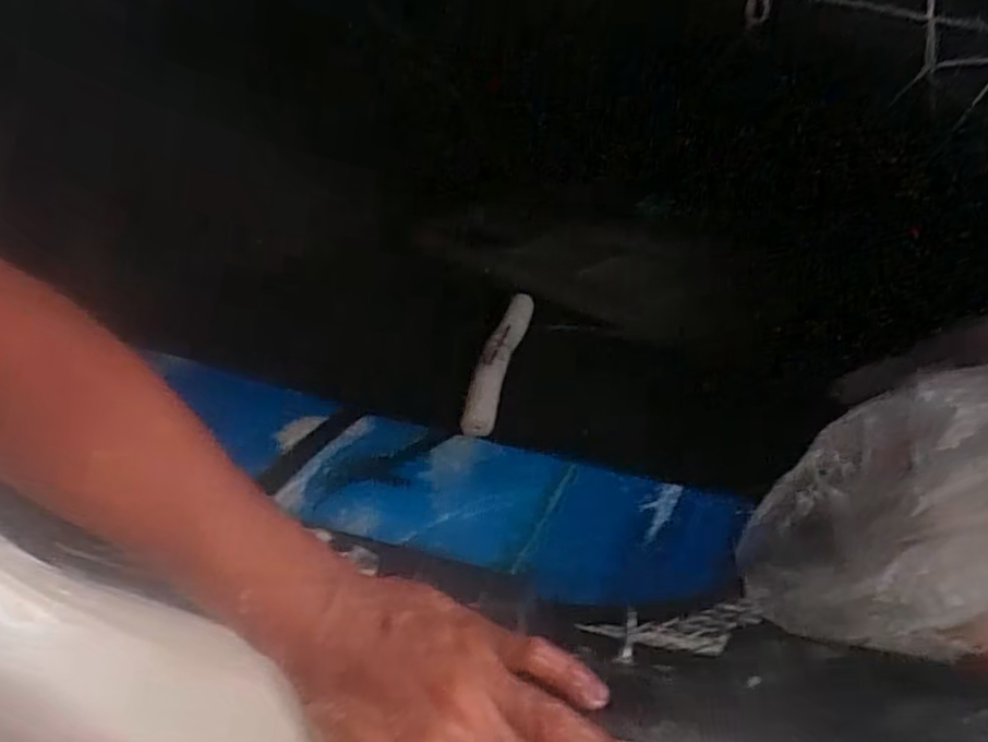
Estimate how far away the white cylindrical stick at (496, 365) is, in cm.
74.3
